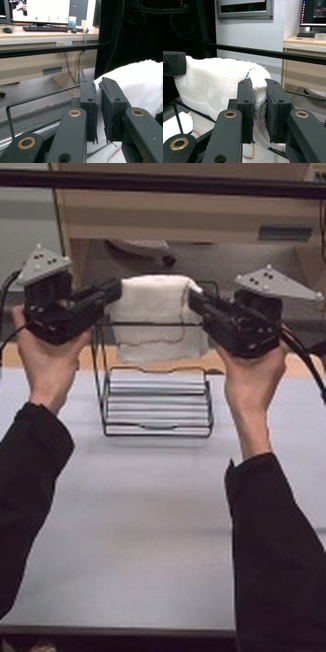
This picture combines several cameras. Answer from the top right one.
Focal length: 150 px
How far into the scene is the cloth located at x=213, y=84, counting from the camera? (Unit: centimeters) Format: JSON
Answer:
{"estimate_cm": 15.8}
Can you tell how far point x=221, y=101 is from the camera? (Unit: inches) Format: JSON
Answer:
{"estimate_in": 6.0}
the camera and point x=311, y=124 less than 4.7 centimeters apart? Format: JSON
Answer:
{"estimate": false}
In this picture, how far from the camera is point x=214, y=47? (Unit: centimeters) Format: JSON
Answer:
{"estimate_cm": 138.2}
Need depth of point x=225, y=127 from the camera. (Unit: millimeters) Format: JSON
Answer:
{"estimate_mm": 61}
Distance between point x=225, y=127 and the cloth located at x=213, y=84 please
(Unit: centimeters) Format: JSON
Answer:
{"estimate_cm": 10.2}
